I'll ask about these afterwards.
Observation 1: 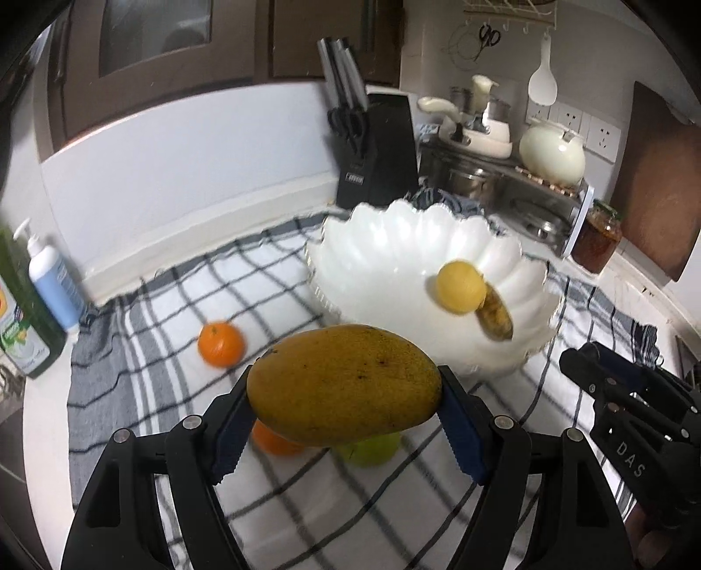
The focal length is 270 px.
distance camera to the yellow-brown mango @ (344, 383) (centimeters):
8.8
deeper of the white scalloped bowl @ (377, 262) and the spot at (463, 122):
spot at (463, 122)
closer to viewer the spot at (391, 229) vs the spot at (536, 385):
spot at (536, 385)
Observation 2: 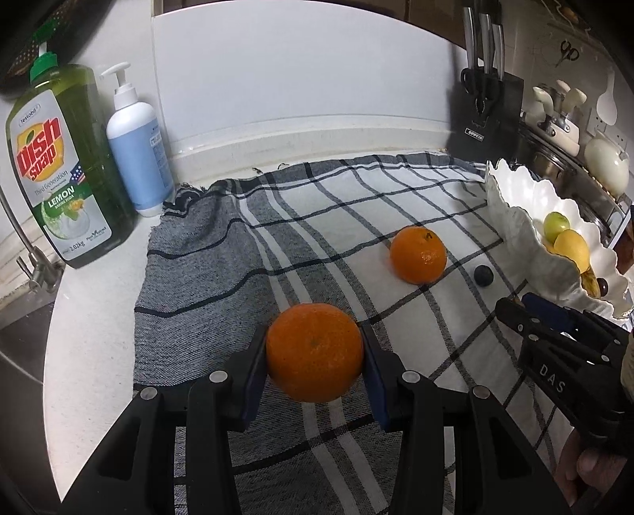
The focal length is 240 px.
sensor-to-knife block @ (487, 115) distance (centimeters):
29.3
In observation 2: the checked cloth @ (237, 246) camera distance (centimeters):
19.7
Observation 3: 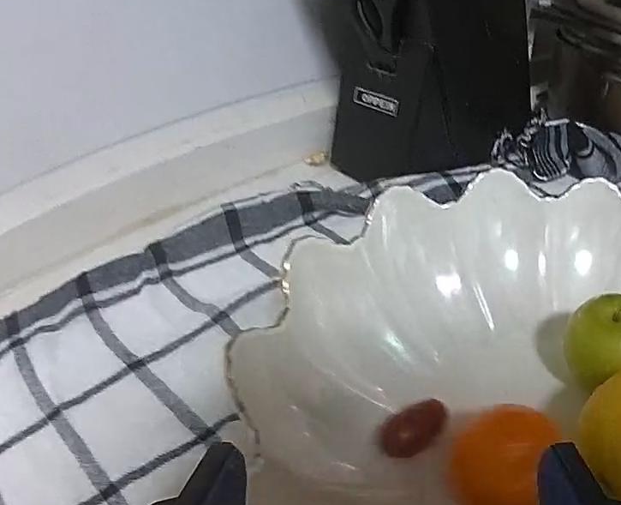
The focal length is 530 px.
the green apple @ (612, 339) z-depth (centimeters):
20.3
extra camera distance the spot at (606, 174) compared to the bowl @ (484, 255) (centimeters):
12.7
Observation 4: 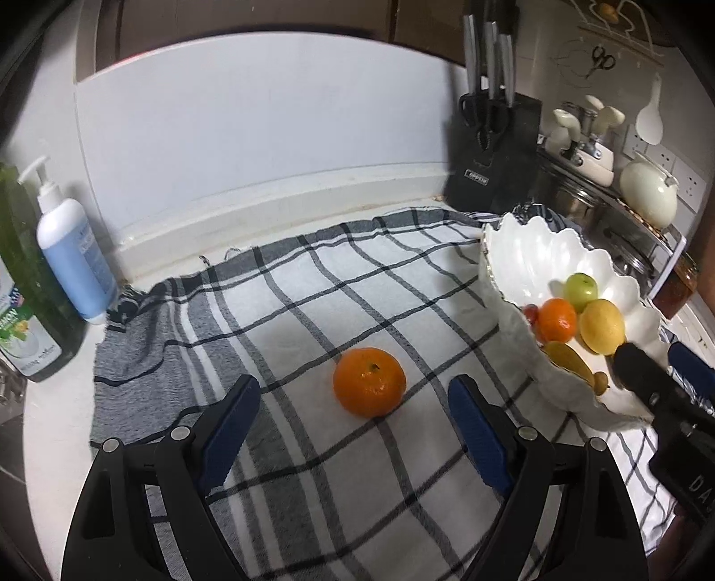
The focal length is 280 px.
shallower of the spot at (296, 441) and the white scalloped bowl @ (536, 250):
spot at (296, 441)
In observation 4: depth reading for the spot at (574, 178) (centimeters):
36.8
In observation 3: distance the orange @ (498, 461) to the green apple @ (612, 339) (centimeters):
8.5
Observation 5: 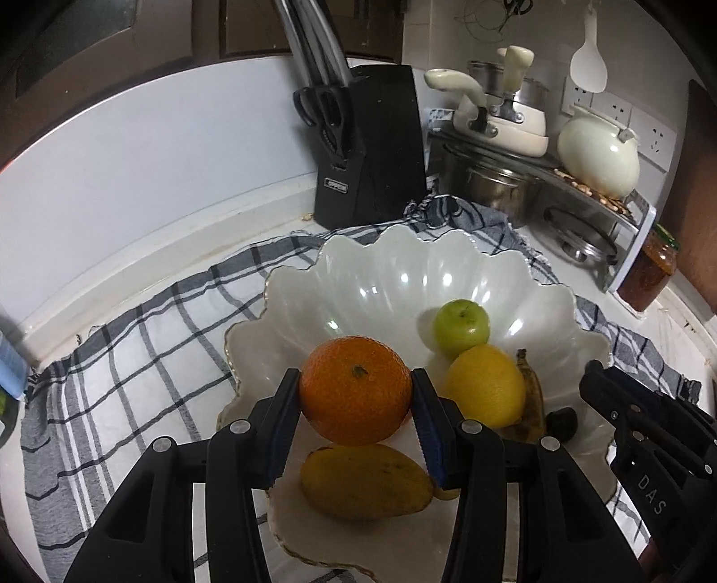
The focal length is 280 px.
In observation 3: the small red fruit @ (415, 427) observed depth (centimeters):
20.2
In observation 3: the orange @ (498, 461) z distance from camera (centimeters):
16.7
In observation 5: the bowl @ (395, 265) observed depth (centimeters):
25.1
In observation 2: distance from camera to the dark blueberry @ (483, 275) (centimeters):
18.5
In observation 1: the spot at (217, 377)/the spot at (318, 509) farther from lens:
spot at (217, 377)
